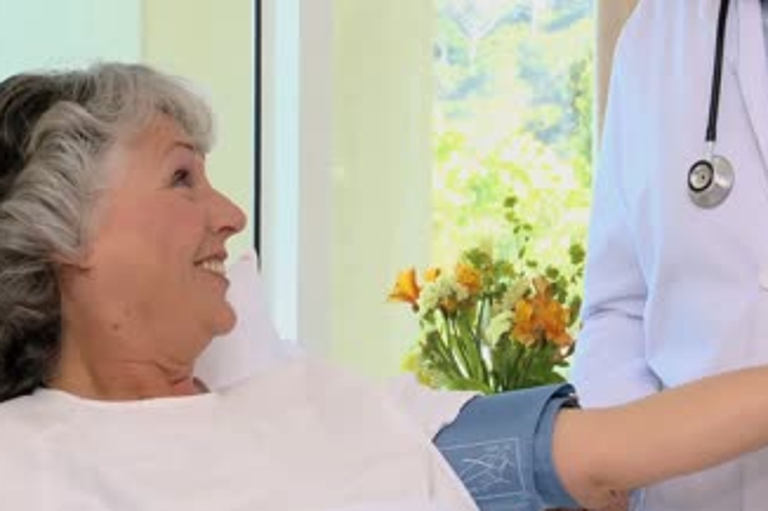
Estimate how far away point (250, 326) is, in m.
1.740
